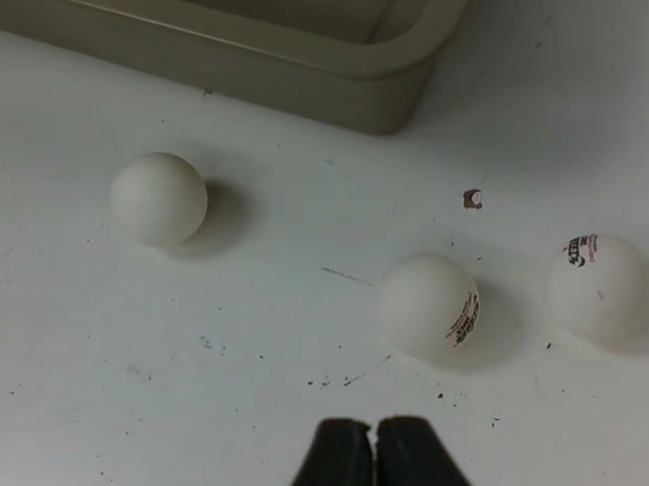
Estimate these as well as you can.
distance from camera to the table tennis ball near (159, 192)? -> 38.2 centimeters
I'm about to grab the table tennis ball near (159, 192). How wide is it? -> 3.8 centimeters
